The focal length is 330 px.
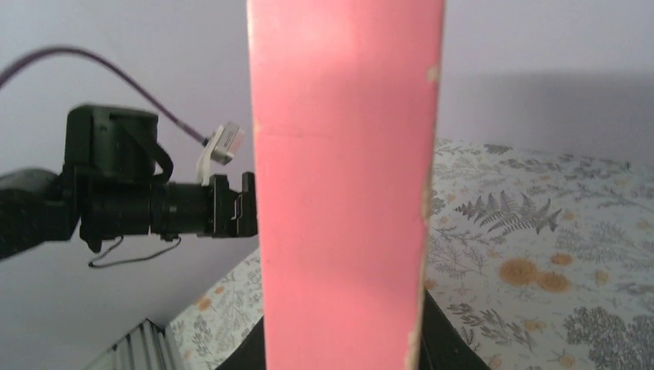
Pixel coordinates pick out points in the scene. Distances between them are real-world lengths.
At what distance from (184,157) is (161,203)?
373 millimetres

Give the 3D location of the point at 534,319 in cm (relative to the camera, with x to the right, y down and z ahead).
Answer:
(24.3, 15.5, 38.7)

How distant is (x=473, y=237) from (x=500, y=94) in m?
0.268

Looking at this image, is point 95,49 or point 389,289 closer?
point 389,289

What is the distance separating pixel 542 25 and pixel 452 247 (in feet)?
1.136

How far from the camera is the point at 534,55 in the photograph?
0.501 metres

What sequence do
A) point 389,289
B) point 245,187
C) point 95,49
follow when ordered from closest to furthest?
point 389,289, point 245,187, point 95,49

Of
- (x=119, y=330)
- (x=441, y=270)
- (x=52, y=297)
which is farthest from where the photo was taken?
(x=119, y=330)

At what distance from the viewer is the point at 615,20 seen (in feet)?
1.324

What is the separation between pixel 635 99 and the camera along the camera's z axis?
44.5cm

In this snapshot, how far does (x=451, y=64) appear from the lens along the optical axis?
62.3 centimetres

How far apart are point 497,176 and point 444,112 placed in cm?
19.5

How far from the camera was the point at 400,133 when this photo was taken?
1.85 inches

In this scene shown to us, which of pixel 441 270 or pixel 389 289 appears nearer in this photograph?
pixel 389 289

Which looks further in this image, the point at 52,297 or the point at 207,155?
the point at 52,297

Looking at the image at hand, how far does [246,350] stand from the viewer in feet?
0.197

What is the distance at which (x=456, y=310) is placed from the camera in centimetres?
43.7

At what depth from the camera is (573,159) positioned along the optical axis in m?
0.553

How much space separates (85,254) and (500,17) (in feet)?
2.701

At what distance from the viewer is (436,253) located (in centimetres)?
52.5

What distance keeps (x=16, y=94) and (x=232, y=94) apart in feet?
1.113

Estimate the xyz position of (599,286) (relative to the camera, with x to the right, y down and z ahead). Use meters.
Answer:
(0.319, 0.116, 0.385)

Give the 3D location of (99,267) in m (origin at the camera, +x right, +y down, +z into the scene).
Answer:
(-0.443, 0.154, 0.633)
